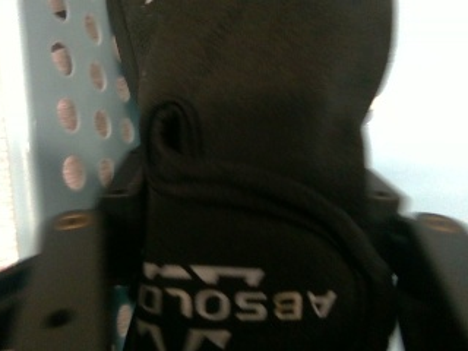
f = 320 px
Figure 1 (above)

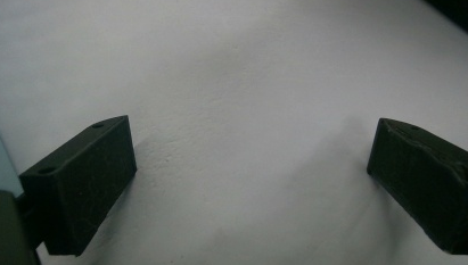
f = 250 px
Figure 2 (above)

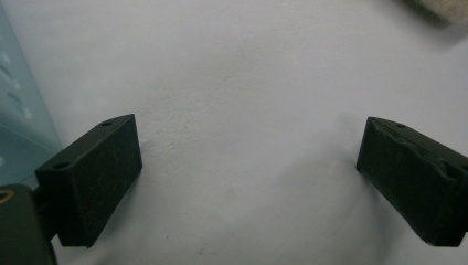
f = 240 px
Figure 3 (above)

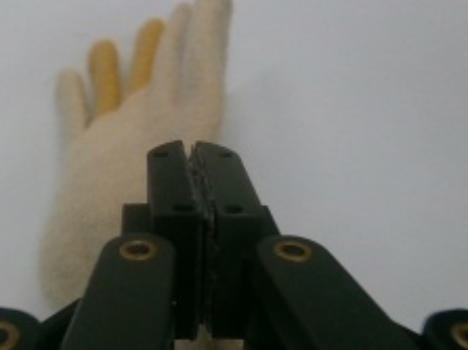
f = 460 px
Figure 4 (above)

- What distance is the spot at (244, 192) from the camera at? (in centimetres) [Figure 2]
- 9.4 centimeters, roughly.
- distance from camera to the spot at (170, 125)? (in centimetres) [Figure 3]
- It's 10.6 centimeters away.
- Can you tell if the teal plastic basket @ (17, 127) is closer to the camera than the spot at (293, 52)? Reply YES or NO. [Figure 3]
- YES
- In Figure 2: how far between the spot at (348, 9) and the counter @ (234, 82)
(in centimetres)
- They're about 8.4 centimeters apart.
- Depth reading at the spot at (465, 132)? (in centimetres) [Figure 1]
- The spot at (465, 132) sits about 12.3 centimeters away.
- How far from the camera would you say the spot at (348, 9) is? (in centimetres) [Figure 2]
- Its depth is about 14.0 centimeters.
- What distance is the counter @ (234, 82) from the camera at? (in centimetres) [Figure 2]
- Roughly 11.6 centimeters.
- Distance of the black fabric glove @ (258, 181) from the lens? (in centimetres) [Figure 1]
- Approximately 7.0 centimeters.
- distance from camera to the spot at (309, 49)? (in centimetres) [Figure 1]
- I'd say 7.8 centimeters.
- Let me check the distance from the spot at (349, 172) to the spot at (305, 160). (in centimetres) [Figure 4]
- My estimate is 2.2 centimeters.
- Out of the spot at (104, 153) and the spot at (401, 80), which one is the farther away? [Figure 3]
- The spot at (401, 80), by depth.
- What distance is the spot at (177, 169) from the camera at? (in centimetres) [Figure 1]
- The depth is 7.3 centimeters.
